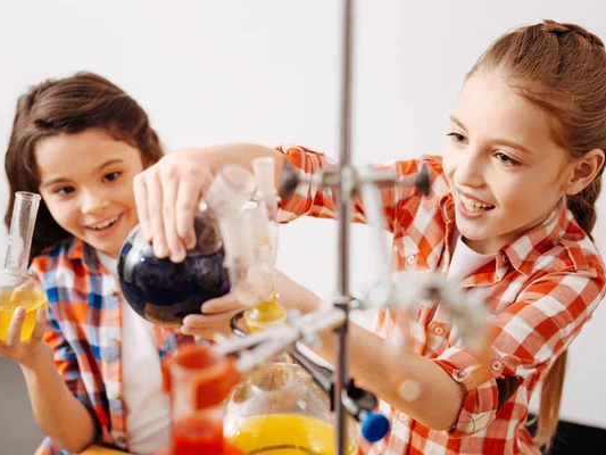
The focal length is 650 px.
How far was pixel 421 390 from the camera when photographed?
2.19 feet

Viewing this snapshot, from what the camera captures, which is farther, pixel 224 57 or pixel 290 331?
pixel 224 57

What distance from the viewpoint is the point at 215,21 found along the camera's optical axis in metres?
1.88

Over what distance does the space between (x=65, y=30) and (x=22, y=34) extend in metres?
0.18

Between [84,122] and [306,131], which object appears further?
[306,131]

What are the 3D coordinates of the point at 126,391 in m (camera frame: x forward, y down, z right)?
(1.11, 0.28, -0.30)

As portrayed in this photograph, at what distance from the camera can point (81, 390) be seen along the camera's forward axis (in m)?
1.12

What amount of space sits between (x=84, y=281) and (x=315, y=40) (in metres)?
0.97

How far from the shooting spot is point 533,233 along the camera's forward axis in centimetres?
89

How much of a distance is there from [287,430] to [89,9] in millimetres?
1864

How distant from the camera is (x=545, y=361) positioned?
817mm

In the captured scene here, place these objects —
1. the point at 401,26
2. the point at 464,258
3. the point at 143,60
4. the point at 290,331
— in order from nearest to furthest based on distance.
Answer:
1. the point at 290,331
2. the point at 464,258
3. the point at 401,26
4. the point at 143,60

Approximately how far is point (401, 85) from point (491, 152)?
0.96 m

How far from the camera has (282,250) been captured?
198 cm

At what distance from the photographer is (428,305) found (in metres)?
0.90

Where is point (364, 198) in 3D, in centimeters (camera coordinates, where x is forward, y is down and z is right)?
(36, -2, 3)

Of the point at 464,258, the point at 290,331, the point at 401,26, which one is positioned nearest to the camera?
the point at 290,331

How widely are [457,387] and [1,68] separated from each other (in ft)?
6.77

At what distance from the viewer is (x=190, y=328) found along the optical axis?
518 millimetres

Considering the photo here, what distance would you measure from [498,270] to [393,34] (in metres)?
0.97

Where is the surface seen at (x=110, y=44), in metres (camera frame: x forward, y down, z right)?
(2.03, -0.57, -0.60)

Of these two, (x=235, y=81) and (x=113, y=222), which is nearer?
(x=113, y=222)

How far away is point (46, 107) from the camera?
3.59 feet
